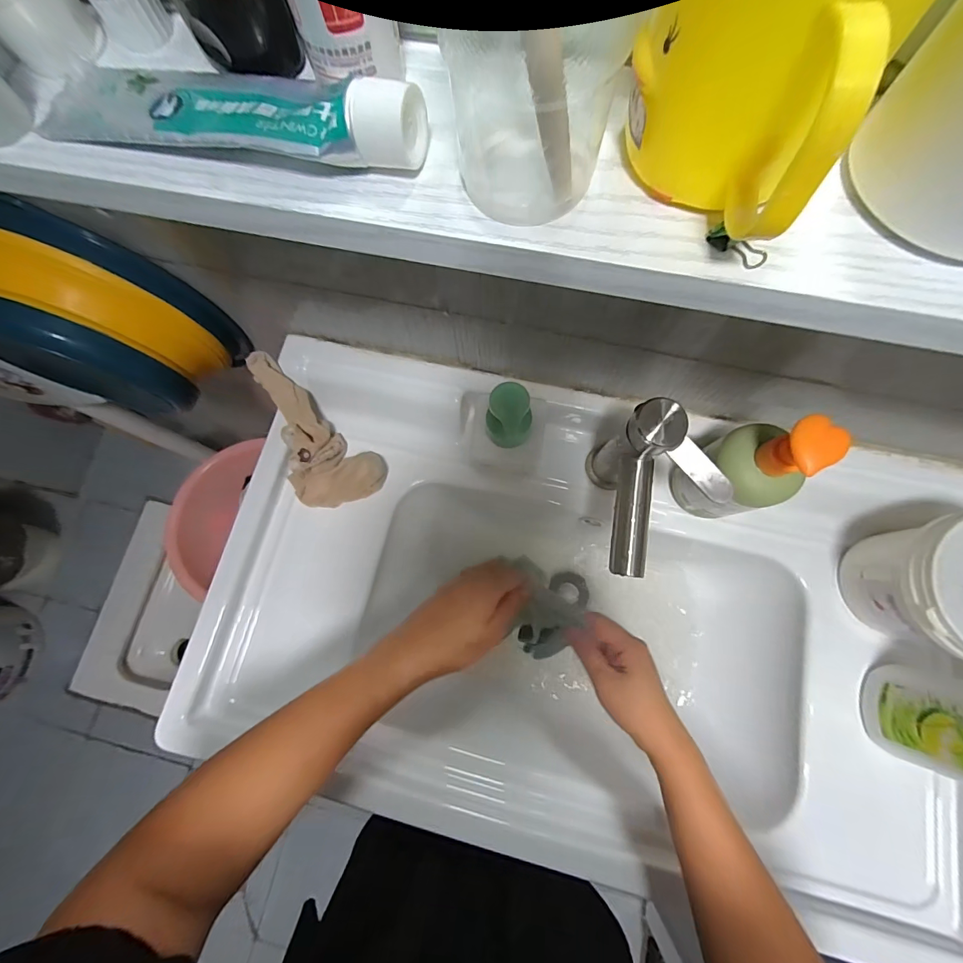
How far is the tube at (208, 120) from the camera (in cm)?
16.6
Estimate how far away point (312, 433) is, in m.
0.471
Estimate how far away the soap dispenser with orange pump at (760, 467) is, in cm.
36.5
